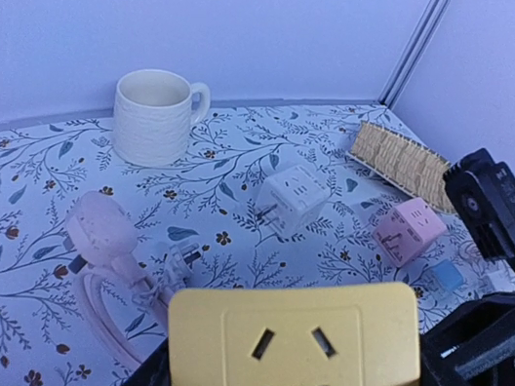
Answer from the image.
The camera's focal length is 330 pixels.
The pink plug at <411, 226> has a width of 78 mm.
